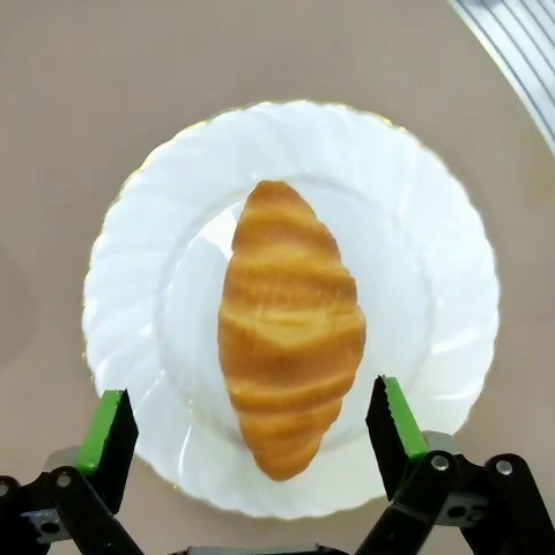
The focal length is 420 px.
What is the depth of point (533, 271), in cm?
20.5
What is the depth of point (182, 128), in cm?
21.9
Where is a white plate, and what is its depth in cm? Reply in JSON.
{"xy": [404, 224], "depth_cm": 20.1}
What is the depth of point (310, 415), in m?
0.18
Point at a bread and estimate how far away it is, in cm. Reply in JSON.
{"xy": [291, 318], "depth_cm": 17.2}
